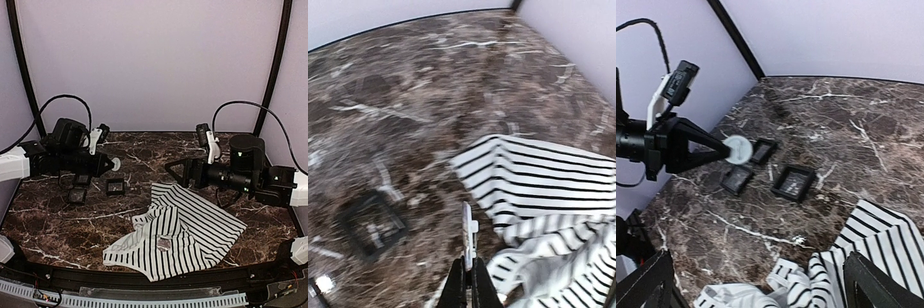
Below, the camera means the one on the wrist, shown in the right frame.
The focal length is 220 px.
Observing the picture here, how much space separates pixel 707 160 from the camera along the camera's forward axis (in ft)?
0.903

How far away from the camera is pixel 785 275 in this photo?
313 mm

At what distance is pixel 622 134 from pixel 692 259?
1.046 ft

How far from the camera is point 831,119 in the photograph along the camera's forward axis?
517mm

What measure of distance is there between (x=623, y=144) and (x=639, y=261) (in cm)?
39.8

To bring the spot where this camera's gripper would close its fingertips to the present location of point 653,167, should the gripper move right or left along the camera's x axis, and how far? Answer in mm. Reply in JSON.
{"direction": "left", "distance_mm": 131}

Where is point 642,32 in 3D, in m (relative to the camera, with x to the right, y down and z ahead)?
(-0.400, -0.389, 0.543)

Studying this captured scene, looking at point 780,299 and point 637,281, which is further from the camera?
point 780,299

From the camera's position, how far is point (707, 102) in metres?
0.768

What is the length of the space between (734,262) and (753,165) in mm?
236

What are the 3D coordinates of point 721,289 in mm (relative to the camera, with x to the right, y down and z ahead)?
(-86, 247, 340)

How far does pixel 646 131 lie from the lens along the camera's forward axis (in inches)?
8.96

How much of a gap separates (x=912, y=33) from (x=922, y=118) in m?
0.205

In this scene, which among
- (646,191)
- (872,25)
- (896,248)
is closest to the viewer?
(896,248)

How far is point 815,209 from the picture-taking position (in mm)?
382

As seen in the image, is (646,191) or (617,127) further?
(646,191)

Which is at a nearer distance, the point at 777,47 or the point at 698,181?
the point at 698,181

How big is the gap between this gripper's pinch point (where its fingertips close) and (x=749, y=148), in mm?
196

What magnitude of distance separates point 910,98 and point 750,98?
53.6 cm

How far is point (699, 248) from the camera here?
436mm

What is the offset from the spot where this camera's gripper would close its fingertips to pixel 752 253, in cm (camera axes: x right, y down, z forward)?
(-2.7, 13.1, 28.4)

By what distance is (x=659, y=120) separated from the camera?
24.6cm

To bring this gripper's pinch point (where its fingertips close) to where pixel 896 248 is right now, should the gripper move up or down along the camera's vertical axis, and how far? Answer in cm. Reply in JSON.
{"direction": "down", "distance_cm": 8.7}

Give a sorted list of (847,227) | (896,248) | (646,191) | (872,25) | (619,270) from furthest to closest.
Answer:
(646,191), (619,270), (872,25), (847,227), (896,248)

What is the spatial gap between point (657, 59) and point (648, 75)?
6.0cm

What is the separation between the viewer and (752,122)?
2.191ft

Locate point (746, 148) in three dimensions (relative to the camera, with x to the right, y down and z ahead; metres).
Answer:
(-0.030, -0.007, 0.281)
